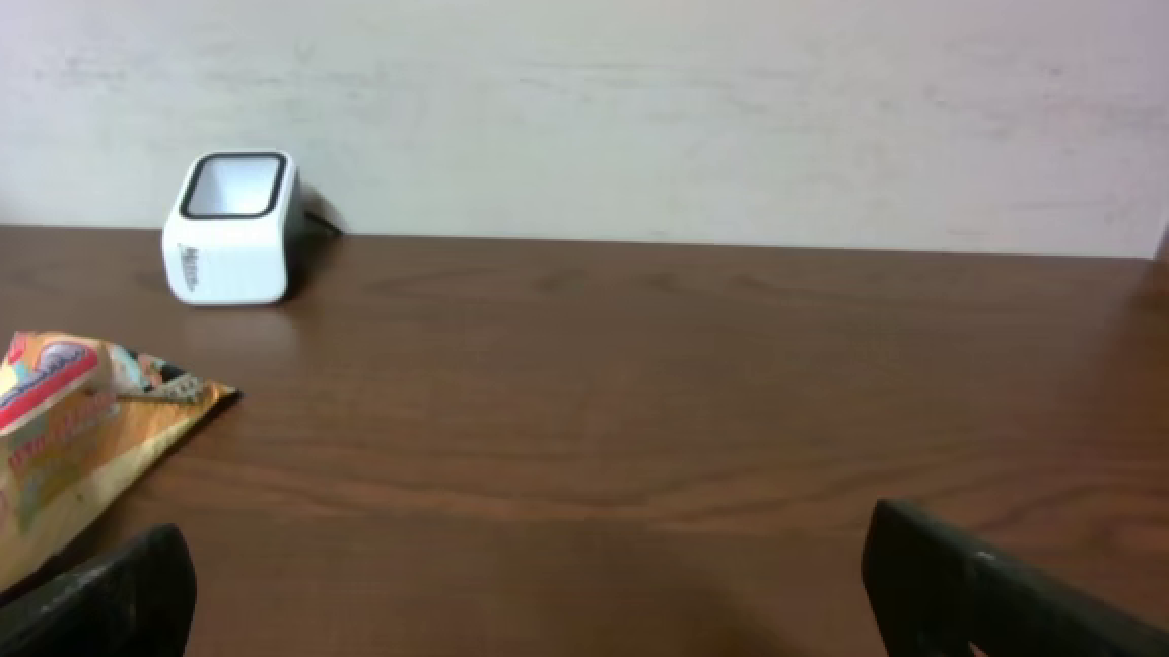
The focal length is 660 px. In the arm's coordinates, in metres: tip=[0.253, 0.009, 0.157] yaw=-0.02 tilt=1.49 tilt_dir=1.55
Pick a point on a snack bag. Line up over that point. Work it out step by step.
Snack bag: at (94, 404)
Where the gripper would land: below the image
Error right in the image ≈ -0.199 m
Error up in the image ≈ 0.186 m
Image right, in the arm's axes = (cos(yaw), sin(yaw)) = (cos(-0.02), sin(-0.02)) = (1.000, -0.020)
Image up, in the arm's axes = (-sin(yaw), cos(yaw)) = (0.020, 1.000)
Move = error right · image right + error up · image up = -0.199 · (1.000, -0.020) + 0.186 · (0.020, 1.000) = (-0.195, 0.190) m
Target = tip + move = (0.253, 0.009) + (-0.195, 0.190) = (0.058, 0.199) m
Length of the move = √((-0.195)² + 0.190²) = 0.272 m
Lined up before the move (within 0.02 m)? 0.272 ≥ 0.02, so no
